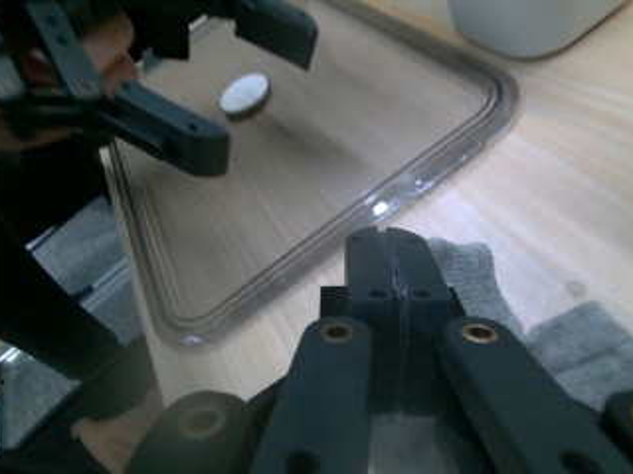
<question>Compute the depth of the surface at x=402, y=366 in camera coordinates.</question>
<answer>7.9 centimetres</answer>
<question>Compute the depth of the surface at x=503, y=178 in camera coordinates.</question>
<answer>17.2 centimetres</answer>
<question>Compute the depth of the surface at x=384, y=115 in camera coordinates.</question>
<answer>22.1 centimetres</answer>
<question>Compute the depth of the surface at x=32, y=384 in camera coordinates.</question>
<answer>121.7 centimetres</answer>
